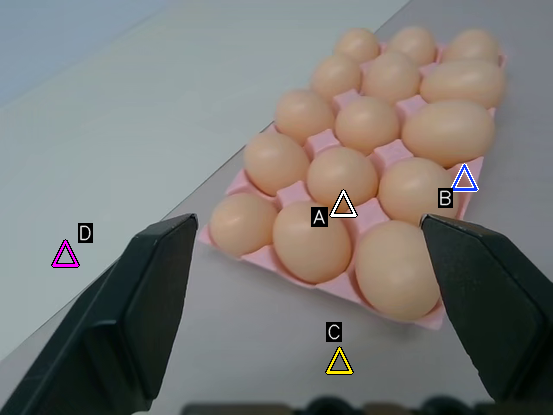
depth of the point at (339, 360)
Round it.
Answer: approx. 17 centimetres
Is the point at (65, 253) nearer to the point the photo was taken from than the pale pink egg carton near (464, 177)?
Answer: no
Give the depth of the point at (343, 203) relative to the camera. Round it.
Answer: approx. 19 centimetres
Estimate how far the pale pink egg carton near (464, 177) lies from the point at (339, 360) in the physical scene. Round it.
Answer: approx. 12 centimetres
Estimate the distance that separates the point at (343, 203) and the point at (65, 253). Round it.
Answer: approx. 22 centimetres
